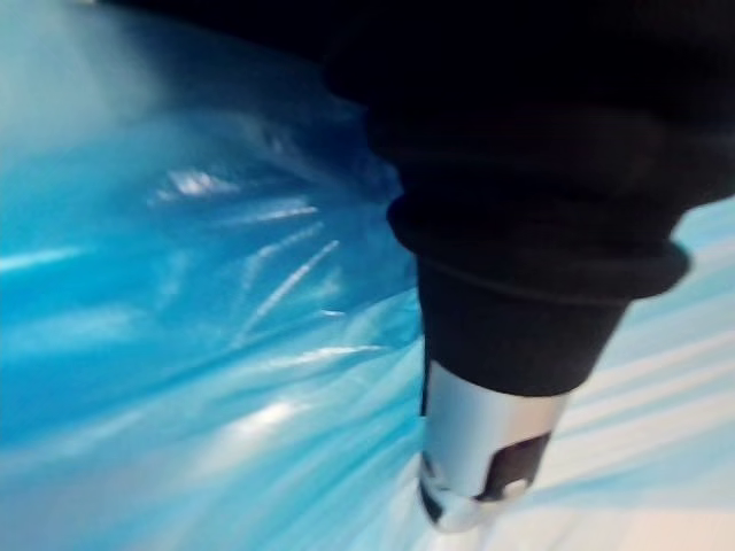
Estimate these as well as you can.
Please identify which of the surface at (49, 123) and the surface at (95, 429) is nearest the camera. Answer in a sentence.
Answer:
The surface at (49, 123) and the surface at (95, 429) differ in depth, and the closer of them is the surface at (49, 123).
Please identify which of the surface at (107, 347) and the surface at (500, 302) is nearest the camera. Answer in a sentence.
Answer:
The surface at (107, 347) and the surface at (500, 302) differ in depth, and the closer of them is the surface at (500, 302).
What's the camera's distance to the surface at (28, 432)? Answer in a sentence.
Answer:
From the viewpoint of this photo, the surface at (28, 432) is 12.6 cm away.
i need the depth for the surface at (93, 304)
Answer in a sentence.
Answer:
Seen from the camera, the surface at (93, 304) lies at a depth of 12.7 cm.
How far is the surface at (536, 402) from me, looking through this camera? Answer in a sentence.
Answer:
In this image, the depth of the surface at (536, 402) is roughly 12.6 cm.
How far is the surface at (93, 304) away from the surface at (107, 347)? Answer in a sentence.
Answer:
Measured point to point, the surface at (93, 304) and the surface at (107, 347) are 1.7 cm apart.
